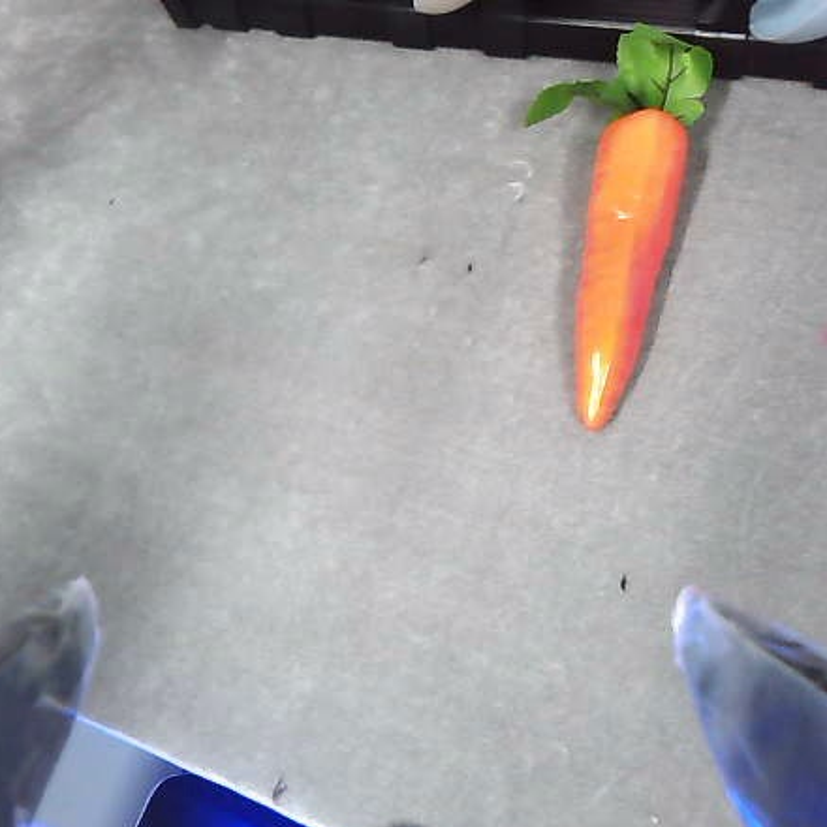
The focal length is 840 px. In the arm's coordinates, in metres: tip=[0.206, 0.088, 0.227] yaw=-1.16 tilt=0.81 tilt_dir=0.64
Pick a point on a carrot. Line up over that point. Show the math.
Carrot: pixel (664, 76)
Spot straight below the gripper: (516, 739)
Gap right in the picture ~ 0.084 m
Gap up in the picture ~ 0.274 m
Picture right, in the arm's axes = (cos(yaw), sin(yaw)) = (cos(-1.16), sin(-1.16)) = (0.399, -0.917)
Picture up, in the arm's axes = (-sin(yaw), cos(yaw)) = (0.917, 0.399)
Move = gap right * picture right + gap up * picture up = 0.084 * (0.399, -0.917) + 0.274 * (0.917, 0.399) = (0.285, 0.032) m
Target = tip + move = (0.206, 0.088) + (0.285, 0.032) = (0.491, 0.120) m
Distance to move = sqrt(0.285**2 + 0.032**2) = 0.287 m
Lined up before moving (within 0.02 m)? 0.287 >= 0.02, so no
